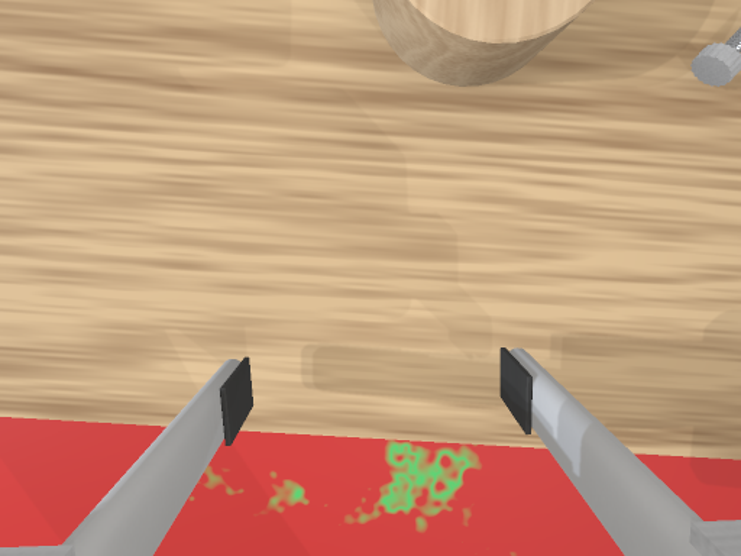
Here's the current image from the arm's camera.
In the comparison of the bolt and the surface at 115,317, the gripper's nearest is the surface at 115,317.
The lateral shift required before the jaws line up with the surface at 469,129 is 0.03 m to the right.
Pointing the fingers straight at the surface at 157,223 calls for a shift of 0.07 m to the left and 0.04 m up.
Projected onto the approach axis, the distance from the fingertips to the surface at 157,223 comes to 0.02 m.
